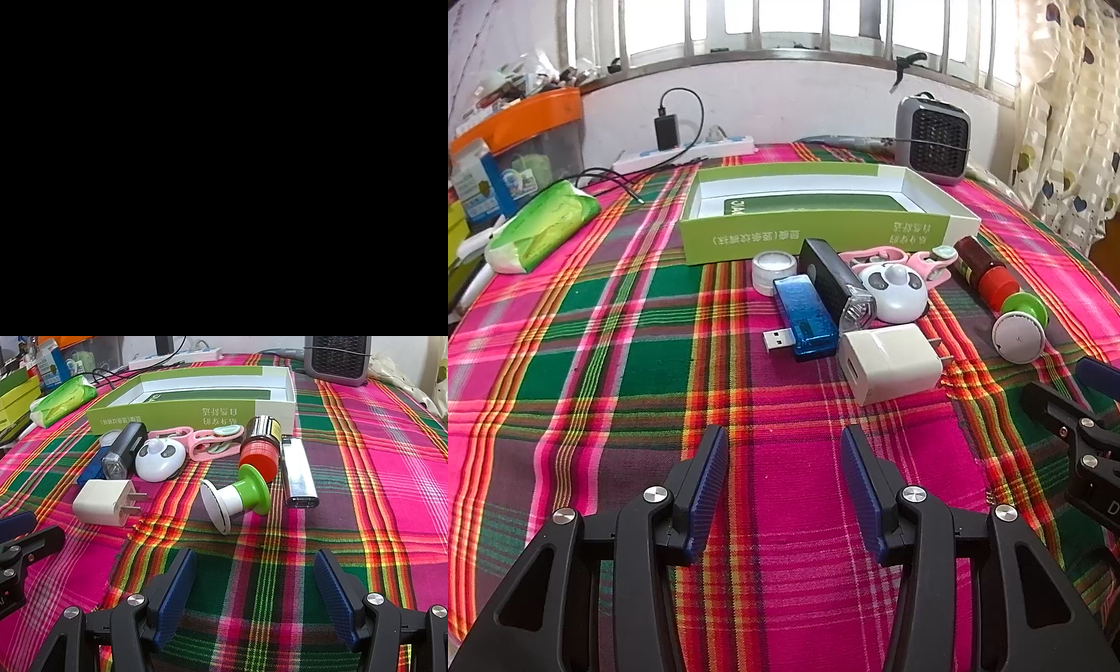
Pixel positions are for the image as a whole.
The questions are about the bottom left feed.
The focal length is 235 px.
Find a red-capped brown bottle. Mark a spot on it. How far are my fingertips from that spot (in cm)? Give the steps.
Where the fingertips would meet: at (255, 558), depth ≈ 12.9 cm
Red-capped brown bottle: at (261, 447), depth ≈ 15.8 cm
Forward = object depth - fingertip depth = 15.8 - 12.9 = 2.9 cm
Right of the fingertips ≈ 0.4 cm
Down from the fingertips ≈ -6.8 cm
Straight-line distance = √(forward² + right² + down²) = √(2.9² + 0.4² + (-6.8)²) = 7.4 cm
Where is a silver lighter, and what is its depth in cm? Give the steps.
Position in the image: (299, 474)
Edge pixels: (282, 474), (310, 471)
Size in the image = √((310 - 282)² + (474 - 471)²) = 28 px
Physical size ≈ 2.1 cm
Distance = focal length · physical size / size in the image = 235 · 2.1 / 28 = 17.6 cm
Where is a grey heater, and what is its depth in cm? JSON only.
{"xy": [337, 348], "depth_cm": 32.6}
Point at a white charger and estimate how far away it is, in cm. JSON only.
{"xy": [106, 503], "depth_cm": 13.1}
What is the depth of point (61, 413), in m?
0.30
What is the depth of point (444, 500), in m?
0.16
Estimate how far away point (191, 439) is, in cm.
18.7
